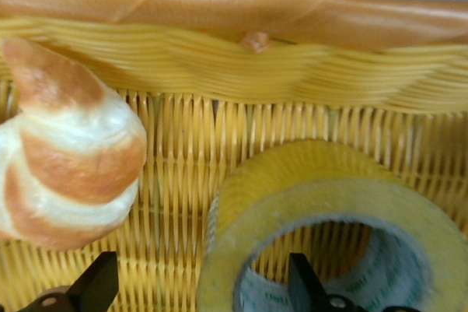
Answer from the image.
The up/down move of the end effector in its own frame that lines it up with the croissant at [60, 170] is 6 cm up.
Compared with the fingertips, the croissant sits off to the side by 5 cm left.
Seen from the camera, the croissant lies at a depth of 11 cm.
